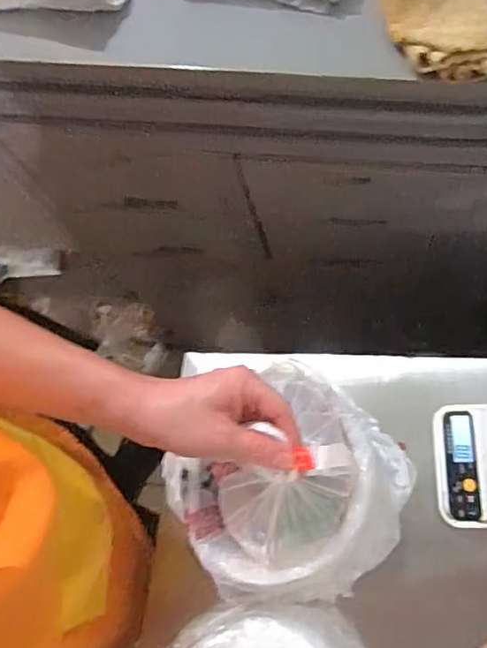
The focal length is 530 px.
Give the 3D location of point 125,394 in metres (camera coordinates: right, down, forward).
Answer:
(-0.080, 0.049, 0.429)

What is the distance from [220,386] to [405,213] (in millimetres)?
395

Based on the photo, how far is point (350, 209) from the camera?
698 mm

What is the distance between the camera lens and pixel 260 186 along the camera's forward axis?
2.276 ft

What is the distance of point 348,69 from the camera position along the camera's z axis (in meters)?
0.478

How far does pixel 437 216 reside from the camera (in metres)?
0.671

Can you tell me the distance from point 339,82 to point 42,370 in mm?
365

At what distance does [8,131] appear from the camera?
0.702m

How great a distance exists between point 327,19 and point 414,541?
0.596m

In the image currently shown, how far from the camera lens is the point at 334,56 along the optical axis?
49.0cm

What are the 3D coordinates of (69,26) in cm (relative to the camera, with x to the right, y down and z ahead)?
(-17.0, -31.3, 56.6)

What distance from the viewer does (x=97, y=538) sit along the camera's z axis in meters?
0.584

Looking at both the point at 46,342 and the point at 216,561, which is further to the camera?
the point at 216,561

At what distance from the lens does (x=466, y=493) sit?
1.884ft

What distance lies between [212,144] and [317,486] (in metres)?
0.408

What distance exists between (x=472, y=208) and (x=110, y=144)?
0.469m

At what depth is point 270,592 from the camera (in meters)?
0.554

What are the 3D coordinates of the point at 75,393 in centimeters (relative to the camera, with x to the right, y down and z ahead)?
(-11.5, 4.7, 42.9)

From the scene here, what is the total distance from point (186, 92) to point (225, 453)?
1.230 feet
